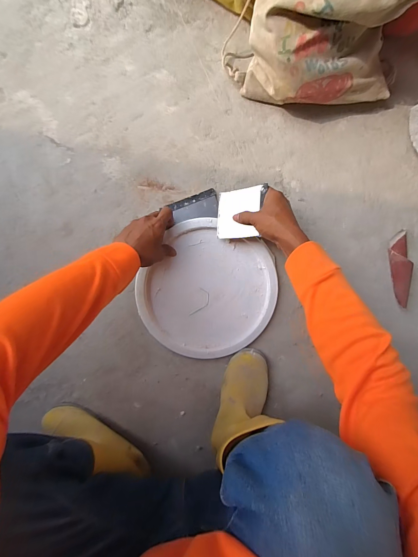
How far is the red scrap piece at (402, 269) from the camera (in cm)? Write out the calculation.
Edges: (395, 235), (406, 308)
True size ~ 16.7 cm
Size in the image = sqrt((406 - 395)**2 + (308 - 235)**2) = 74 px
Focal length ~ 270 px
Distance = focal length * true size / size in the image = 270 * 16.7 / 74 = 60.9 cm
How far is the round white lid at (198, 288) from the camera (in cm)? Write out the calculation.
Edges: (134, 288), (278, 288)
True size ~ 31.1 cm
Size in the image = 278 - 134 = 144 px
Distance = focal length * true size / size in the image = 270 * 31.1 / 144 = 58.3 cm
